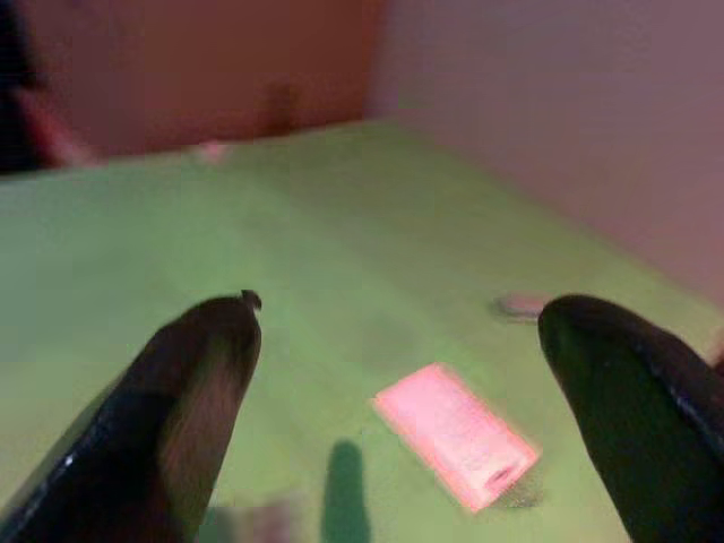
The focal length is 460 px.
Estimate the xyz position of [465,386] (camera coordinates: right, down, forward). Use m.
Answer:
(0.061, 0.070, 0.284)

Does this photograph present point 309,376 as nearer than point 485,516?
No

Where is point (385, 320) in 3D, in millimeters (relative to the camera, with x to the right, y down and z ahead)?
(12, 33, 317)

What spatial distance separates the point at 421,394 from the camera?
0.272 m

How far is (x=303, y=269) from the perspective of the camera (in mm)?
346

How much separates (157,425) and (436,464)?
205mm

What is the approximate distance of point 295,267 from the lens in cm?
34.6

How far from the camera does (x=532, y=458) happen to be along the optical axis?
249 millimetres

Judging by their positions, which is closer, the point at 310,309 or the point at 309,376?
the point at 309,376

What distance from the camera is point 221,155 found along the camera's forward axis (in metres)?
0.470

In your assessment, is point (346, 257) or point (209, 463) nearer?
point (209, 463)

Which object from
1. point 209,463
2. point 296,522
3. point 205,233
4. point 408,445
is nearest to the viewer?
point 209,463

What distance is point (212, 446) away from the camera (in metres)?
0.076

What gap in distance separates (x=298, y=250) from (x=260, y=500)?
0.199m

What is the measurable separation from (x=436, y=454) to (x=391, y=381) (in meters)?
0.051

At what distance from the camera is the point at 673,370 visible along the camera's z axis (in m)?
0.066

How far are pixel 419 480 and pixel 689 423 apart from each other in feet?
0.622

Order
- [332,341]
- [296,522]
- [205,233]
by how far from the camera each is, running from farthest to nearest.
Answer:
1. [205,233]
2. [332,341]
3. [296,522]

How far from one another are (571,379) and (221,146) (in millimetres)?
465

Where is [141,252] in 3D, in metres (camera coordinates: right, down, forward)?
(-0.164, -0.015, 0.330)

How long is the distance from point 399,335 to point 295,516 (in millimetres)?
135

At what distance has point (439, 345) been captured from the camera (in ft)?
1.011

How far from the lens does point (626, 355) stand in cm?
7.2
